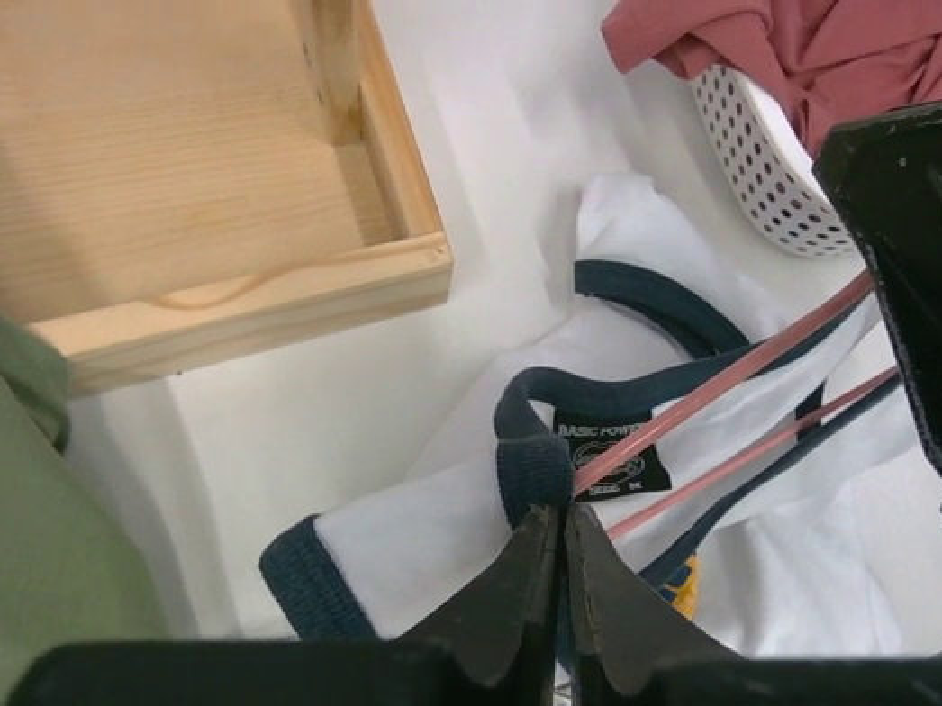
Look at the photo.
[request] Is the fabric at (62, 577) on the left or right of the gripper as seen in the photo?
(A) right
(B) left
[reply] B
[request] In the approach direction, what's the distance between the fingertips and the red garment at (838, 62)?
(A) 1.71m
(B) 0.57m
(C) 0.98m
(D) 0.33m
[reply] D
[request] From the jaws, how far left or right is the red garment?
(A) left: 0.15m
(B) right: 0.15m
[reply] B
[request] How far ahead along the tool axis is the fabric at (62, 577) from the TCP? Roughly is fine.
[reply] 0.04m
